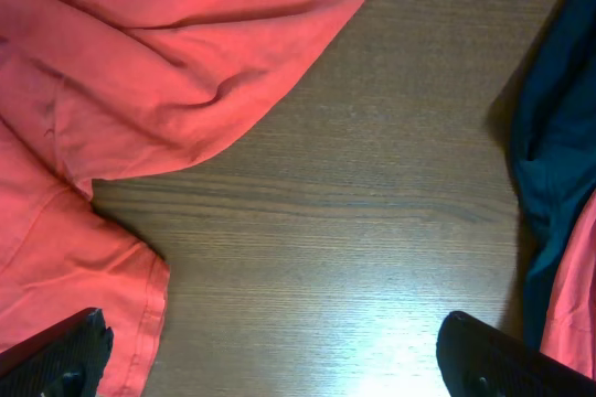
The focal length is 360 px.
- Estimate how far the navy cloth seen at (563, 143) sits to the left or right of the gripper tips.
1) left 23 centimeters 2) right 23 centimeters
- 2
- Find the distance between the navy cloth seen at (563, 143) and the camera.
1) 28 centimeters 2) 100 centimeters 3) 53 centimeters
- 1
